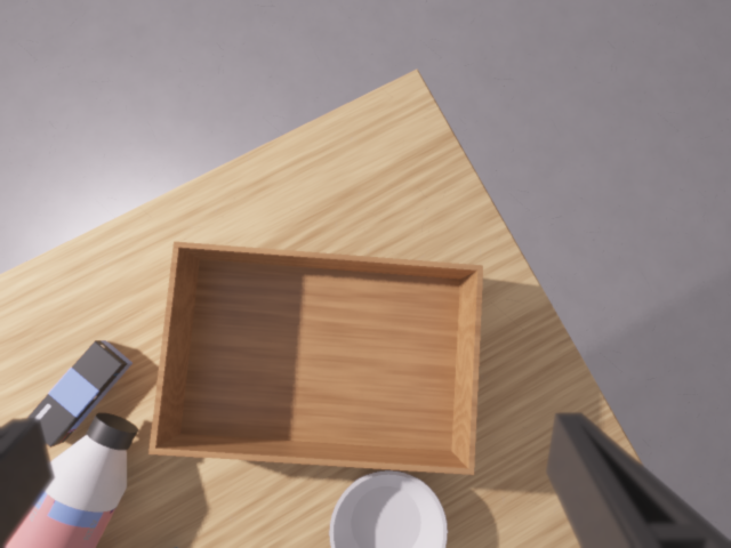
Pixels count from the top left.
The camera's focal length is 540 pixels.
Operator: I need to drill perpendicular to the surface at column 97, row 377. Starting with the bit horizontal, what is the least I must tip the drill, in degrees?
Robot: 90
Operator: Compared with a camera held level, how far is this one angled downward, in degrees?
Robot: 83
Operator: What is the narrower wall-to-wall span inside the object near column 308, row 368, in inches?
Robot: 5.1
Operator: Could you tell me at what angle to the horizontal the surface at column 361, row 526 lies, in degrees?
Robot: 0
